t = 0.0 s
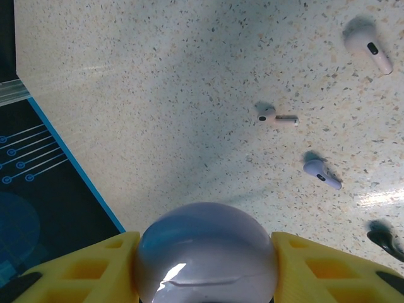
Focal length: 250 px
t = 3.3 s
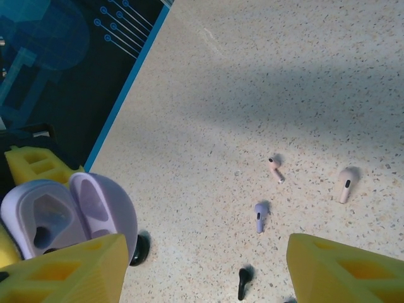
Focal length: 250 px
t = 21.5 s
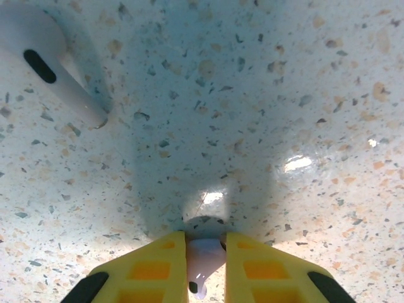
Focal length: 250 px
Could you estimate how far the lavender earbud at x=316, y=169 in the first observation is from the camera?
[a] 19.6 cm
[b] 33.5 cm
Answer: a
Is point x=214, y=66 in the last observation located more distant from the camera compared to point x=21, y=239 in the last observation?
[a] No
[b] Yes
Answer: a
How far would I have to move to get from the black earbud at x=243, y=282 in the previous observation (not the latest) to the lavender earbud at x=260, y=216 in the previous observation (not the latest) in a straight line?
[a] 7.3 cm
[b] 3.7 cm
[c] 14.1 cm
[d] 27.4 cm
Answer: a
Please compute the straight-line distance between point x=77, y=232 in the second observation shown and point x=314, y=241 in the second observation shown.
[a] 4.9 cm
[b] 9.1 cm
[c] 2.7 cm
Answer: b
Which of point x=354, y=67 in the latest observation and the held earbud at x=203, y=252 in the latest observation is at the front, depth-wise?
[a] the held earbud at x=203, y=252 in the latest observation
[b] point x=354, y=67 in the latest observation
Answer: b
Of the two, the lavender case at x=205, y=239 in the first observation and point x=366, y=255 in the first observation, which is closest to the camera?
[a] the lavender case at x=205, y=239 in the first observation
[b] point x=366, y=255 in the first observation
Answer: a
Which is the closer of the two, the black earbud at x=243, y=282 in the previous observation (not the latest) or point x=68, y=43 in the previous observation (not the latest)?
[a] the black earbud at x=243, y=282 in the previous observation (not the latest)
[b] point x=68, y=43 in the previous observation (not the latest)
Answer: a
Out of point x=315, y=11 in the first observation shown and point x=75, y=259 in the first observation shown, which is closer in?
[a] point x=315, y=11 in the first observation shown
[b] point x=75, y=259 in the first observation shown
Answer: b
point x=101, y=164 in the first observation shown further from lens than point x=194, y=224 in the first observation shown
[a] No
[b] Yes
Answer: b
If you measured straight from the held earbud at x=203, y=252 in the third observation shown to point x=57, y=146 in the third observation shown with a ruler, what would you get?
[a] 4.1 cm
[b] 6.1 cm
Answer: b
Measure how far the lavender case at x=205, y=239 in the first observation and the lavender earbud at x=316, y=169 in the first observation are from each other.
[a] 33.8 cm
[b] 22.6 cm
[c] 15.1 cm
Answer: c
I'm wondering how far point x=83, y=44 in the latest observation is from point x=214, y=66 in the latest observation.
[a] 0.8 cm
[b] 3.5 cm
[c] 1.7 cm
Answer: b
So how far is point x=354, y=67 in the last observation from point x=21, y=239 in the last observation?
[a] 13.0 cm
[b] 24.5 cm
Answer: a
